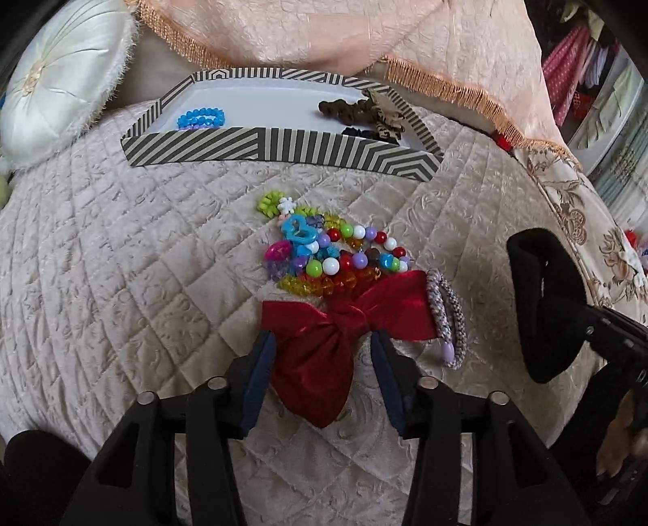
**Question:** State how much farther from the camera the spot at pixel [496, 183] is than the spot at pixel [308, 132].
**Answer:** 10.4 centimetres

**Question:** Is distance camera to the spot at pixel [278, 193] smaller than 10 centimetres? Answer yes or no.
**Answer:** no

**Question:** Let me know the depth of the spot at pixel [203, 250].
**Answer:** 15.5 centimetres

